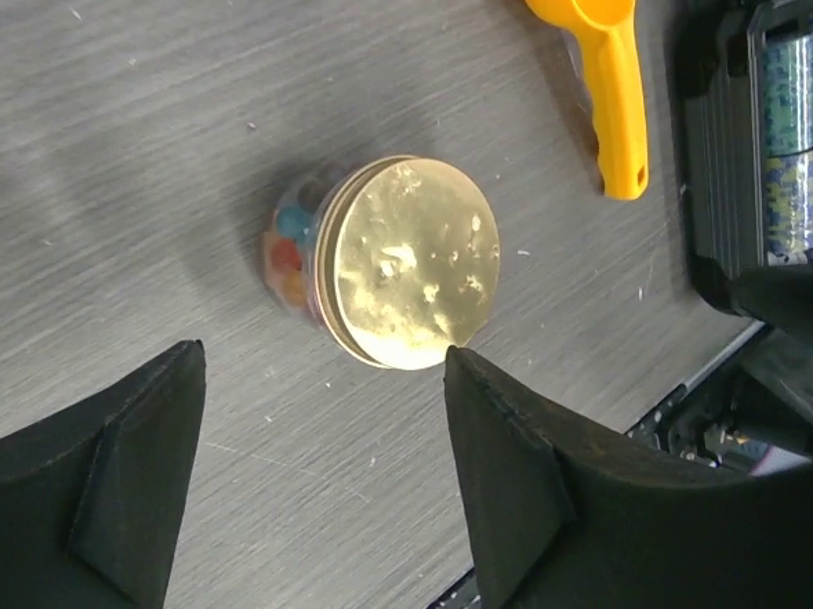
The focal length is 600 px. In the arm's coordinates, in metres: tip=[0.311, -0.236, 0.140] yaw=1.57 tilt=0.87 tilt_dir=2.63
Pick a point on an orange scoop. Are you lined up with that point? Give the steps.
Orange scoop: pixel (606, 47)
Where the gripper would land if it went straight down: (180, 287)
Gap right in the picture ≈ 0.213 m
Gap up in the picture ≈ 0.116 m
Picture right, in the arm's axes = (cos(yaw), sin(yaw)) = (cos(1.57), sin(1.57)) = (0.001, 1.000)
Picture up, in the arm's axes = (-sin(yaw), cos(yaw)) = (-1.000, 0.001)
Move = gap right × picture right + gap up × picture up = 0.213 × (0.001, 1.000) + 0.116 × (-1.000, 0.001) = (-0.116, 0.213) m
Target = tip + move = (0.311, -0.236) + (-0.116, 0.213) = (0.195, -0.023) m
Distance to move = √((-0.116)² + 0.213²) = 0.243 m
Lined up (within 0.02 m)? 0.243 ≥ 0.02, so no
